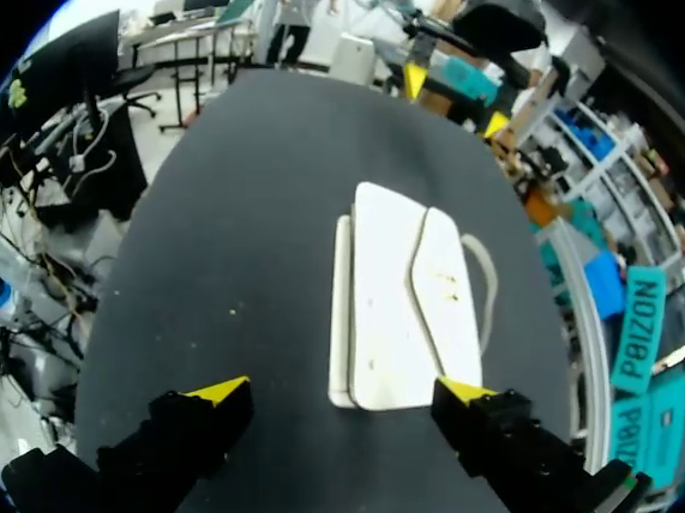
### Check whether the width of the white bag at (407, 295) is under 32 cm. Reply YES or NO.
YES

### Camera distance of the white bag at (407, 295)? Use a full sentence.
From the lens, the white bag at (407, 295) is about 20.0 cm away.

